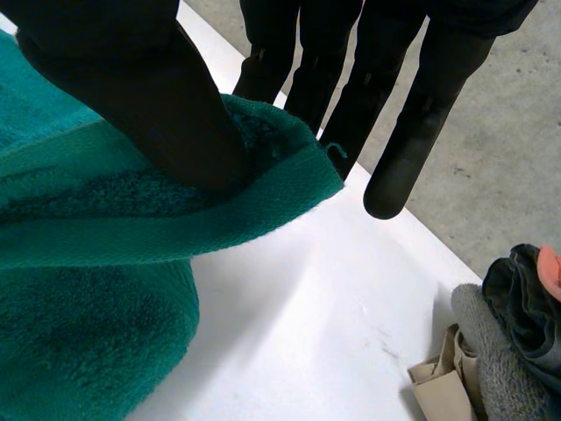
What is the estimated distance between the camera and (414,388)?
0.239m

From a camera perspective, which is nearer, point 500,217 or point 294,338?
point 294,338

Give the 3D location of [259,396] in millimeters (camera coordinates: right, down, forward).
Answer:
(-9, 102, 186)

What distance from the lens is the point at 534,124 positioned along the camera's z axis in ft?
1.693

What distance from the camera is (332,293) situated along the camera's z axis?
292 mm

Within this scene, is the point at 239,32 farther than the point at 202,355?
Yes

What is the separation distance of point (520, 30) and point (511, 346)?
46.7 cm

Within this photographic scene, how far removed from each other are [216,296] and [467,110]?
51.7 cm

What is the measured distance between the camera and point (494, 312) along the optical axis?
294 mm

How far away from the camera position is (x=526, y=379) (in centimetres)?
21.3

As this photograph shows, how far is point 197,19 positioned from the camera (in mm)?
641

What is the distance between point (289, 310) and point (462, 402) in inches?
5.08

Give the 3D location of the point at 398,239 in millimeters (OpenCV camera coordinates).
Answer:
(169, 44, 483)

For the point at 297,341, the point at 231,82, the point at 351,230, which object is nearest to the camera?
the point at 297,341

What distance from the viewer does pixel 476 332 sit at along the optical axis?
27.7 cm

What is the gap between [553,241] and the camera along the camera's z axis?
55.3 centimetres

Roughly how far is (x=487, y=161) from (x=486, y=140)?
34 mm

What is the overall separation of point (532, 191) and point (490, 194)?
5.8 cm

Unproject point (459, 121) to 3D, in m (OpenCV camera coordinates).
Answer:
(0.294, -0.139, 0.553)

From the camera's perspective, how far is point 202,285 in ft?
0.699

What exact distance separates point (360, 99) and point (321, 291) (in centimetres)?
18.1

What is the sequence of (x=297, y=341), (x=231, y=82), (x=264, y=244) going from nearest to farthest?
(x=297, y=341) → (x=264, y=244) → (x=231, y=82)

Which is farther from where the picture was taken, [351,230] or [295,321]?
[351,230]
